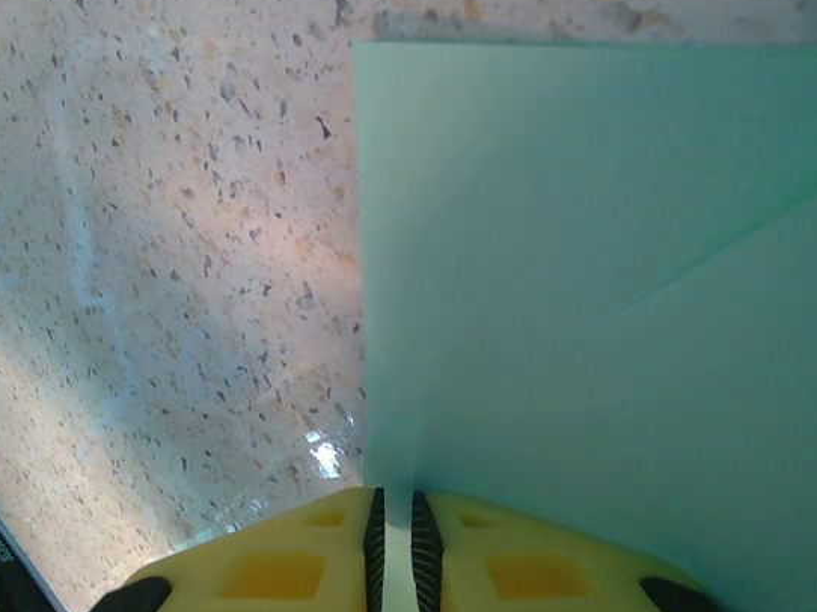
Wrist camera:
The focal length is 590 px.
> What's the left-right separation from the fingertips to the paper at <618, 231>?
Right: 22 mm.
